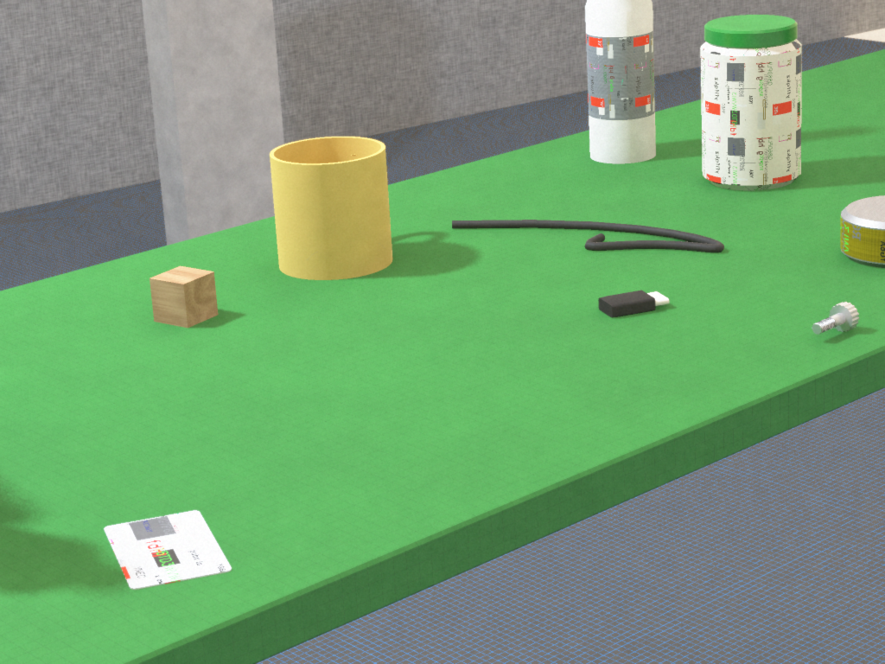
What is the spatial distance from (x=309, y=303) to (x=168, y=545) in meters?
0.420

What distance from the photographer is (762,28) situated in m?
1.700

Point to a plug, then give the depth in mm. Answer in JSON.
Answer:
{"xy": [631, 303], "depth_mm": 1437}

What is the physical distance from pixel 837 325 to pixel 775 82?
1.268 feet

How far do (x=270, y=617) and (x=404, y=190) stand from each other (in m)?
0.807

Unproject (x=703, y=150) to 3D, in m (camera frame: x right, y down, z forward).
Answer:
(0.224, -0.155, 1.755)

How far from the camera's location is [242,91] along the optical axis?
179.52 inches

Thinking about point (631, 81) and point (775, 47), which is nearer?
point (775, 47)

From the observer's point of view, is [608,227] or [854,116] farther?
[854,116]

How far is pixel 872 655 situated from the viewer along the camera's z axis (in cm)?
273.7

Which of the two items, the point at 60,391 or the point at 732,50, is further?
the point at 732,50

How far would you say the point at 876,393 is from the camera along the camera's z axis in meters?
3.650

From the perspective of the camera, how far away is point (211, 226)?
458.0 centimetres

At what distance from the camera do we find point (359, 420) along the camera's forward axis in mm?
1276

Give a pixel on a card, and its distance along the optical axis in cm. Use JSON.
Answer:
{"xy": [166, 550], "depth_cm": 110.6}

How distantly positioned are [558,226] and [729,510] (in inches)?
64.37

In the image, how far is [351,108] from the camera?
18.740 feet

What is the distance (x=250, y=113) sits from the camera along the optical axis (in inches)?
180.58

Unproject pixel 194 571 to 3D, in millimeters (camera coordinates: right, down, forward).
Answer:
(-131, 126, 1078)
